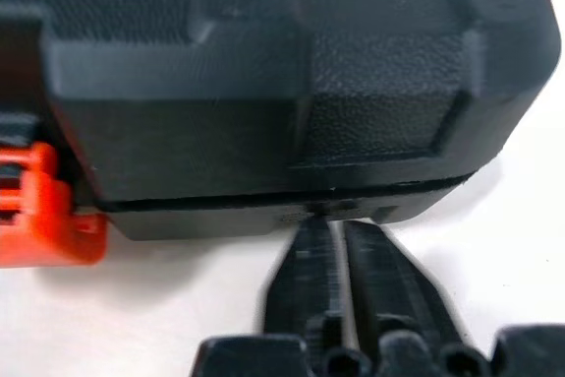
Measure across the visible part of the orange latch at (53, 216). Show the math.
Physical size ~ 2.3 cm
Opposite edges: (53, 149), (53, 265)
Apparent size = 265 - 149 = 116 px
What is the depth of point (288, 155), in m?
0.070
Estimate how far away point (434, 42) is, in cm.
6.3
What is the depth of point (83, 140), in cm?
6.0
